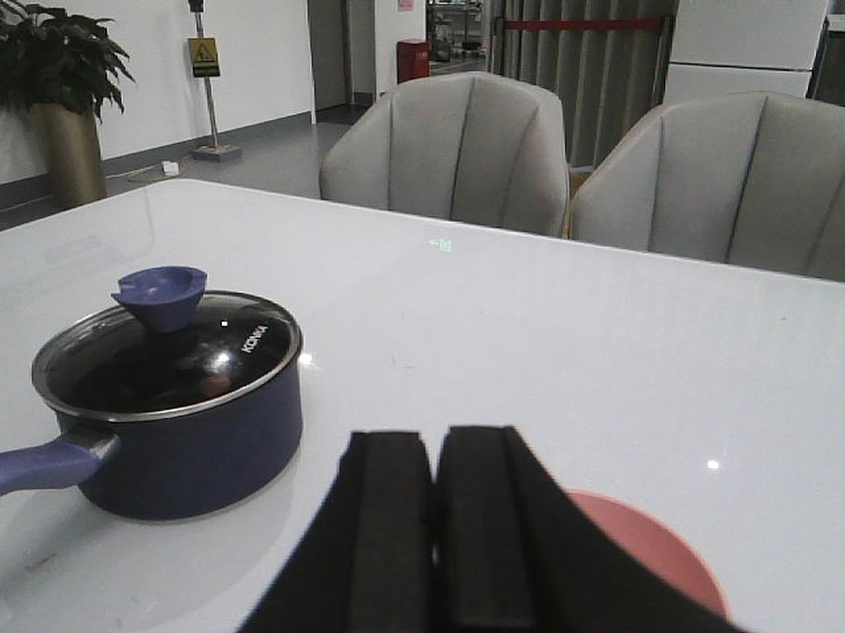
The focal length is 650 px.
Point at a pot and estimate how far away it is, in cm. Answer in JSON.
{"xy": [172, 388], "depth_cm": 39.7}
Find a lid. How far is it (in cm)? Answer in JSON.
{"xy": [115, 369], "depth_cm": 41.3}
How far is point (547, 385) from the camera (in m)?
0.57
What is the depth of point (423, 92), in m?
1.26
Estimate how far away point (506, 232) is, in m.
0.93
